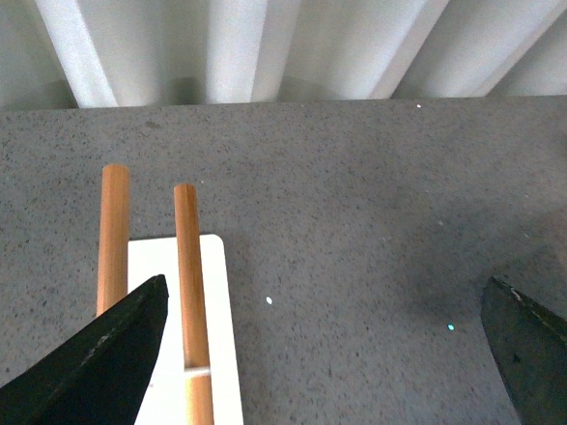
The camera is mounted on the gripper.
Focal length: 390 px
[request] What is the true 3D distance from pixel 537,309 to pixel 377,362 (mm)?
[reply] 279
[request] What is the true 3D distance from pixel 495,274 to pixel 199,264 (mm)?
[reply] 323
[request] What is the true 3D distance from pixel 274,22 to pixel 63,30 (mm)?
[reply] 184
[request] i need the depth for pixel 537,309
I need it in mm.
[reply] 85
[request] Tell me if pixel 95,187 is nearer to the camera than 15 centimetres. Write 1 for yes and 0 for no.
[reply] 0
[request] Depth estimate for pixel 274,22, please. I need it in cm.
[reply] 35.6
